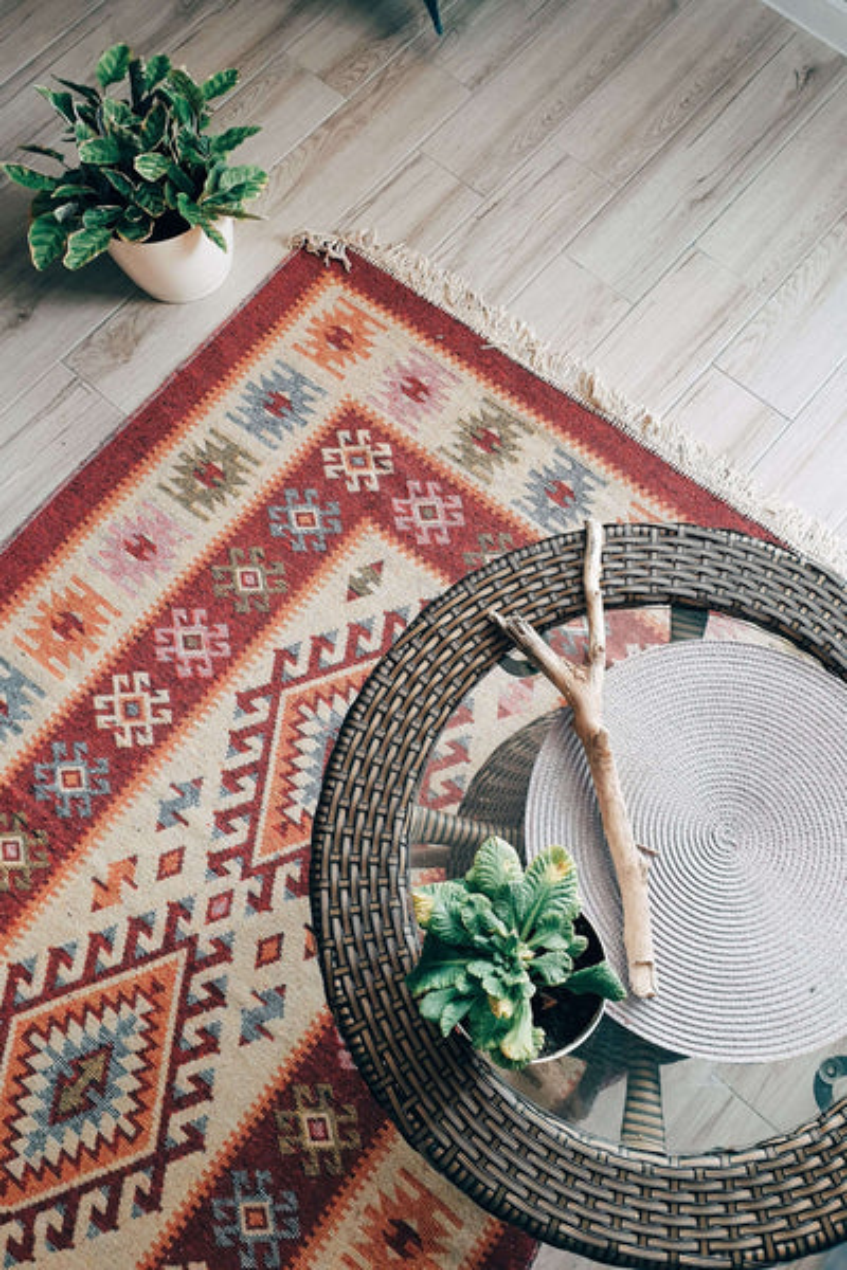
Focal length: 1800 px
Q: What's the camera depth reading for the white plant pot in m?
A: Roughly 2.14 m from the viewpoint.
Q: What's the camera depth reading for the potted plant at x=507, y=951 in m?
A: Roughly 1.42 m from the viewpoint.
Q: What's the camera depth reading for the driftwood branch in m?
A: Roughly 1.56 m from the viewpoint.
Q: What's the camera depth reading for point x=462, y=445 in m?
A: Roughly 2.15 m from the viewpoint.
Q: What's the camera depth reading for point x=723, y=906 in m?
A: Roughly 1.54 m from the viewpoint.
